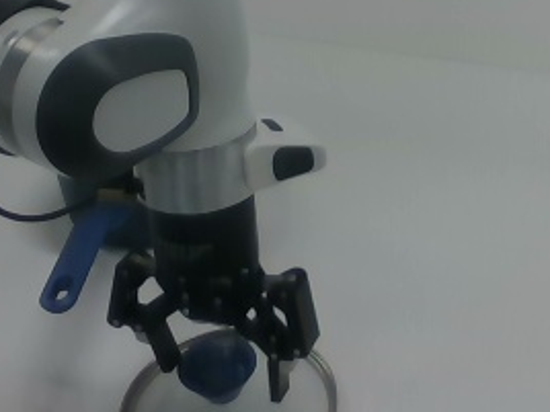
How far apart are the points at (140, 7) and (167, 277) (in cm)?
23.3
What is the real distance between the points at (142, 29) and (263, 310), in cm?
25.5
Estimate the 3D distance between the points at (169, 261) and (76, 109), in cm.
17.8
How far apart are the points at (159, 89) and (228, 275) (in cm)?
18.5
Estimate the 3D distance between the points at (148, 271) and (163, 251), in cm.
5.9
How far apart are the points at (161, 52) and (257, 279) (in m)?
0.208
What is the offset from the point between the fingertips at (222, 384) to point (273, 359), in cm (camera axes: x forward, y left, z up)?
-4.5, -3.8, 2.8
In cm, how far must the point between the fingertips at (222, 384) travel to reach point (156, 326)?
6.8
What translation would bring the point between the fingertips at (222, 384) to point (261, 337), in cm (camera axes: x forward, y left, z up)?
-4.9, -2.9, 4.5
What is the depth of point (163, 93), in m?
0.748
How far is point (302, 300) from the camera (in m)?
0.876
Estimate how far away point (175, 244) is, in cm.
84.5
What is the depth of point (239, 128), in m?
0.825
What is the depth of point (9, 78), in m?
0.734
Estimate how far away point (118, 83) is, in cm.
72.4
